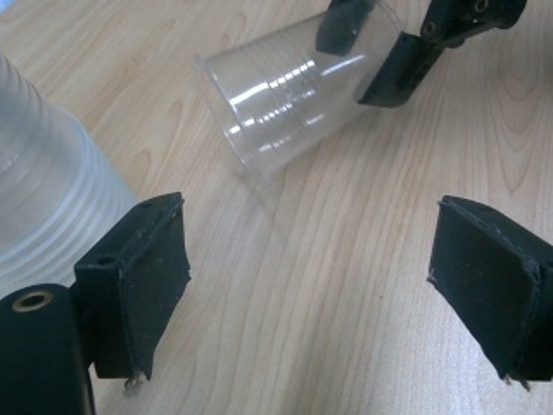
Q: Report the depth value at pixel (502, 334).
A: 3.0 inches
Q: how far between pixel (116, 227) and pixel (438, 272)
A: 3.2 inches
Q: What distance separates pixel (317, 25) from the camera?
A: 7.8 inches
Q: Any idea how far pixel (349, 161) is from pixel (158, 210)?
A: 6.3 inches
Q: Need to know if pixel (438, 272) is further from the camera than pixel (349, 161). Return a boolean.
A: false
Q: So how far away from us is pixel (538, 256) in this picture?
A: 2.7 inches
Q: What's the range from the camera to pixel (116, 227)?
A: 3.3 inches
